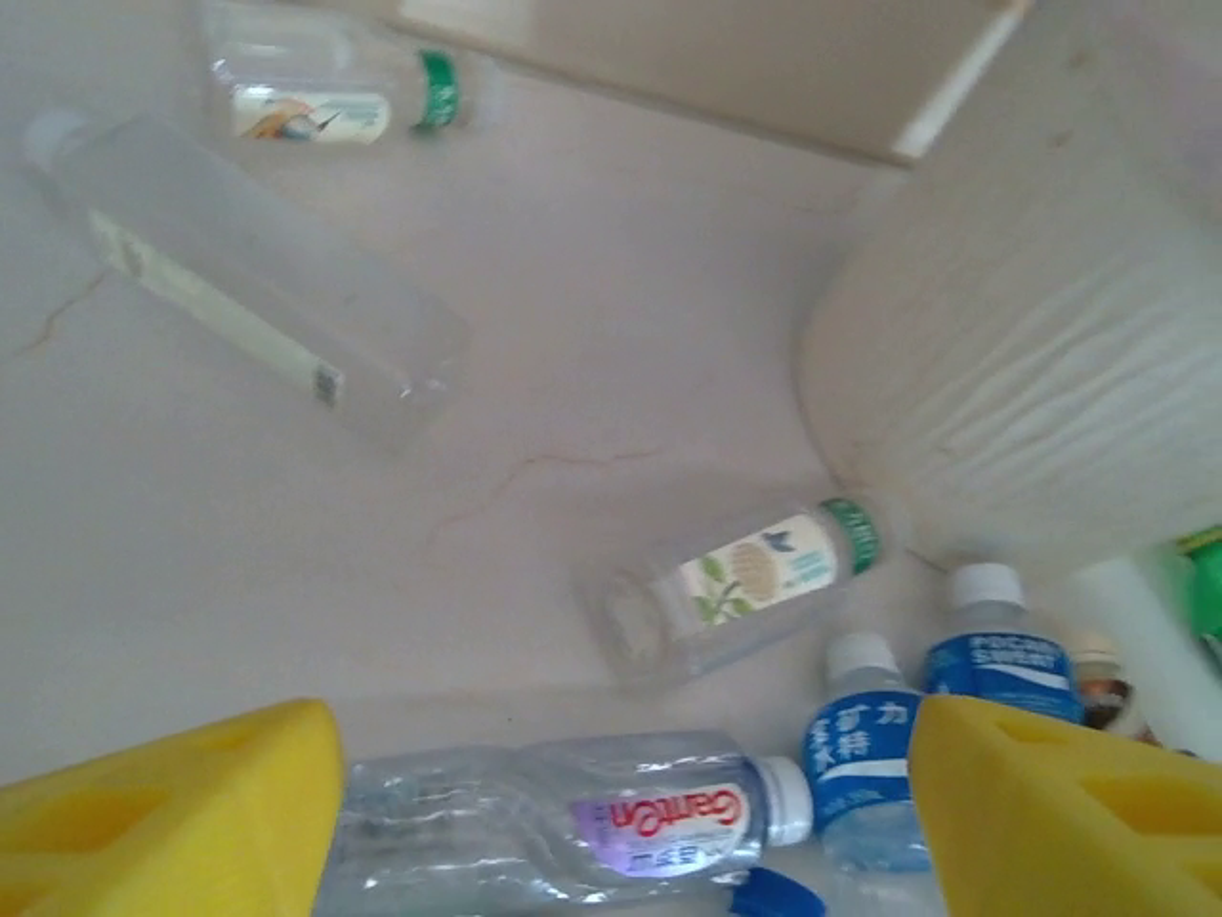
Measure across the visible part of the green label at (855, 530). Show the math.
Real span ≈ 3.4 cm
Endpoints: (840, 498), (871, 564)
Apparent span = √((871 - 840)² + (564 - 498)²) = 73 px
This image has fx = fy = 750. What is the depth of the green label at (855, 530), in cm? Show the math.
Distance = focal length × real span / apparent span = 750 × 3.4 / 73 = 34.9 cm
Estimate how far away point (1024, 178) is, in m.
0.280
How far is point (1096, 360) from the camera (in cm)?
27.6
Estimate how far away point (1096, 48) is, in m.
0.248
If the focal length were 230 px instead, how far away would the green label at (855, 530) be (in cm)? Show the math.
Distance = focal length × real span / apparent span = 230 × 3.4 / 73 = 10.7 cm
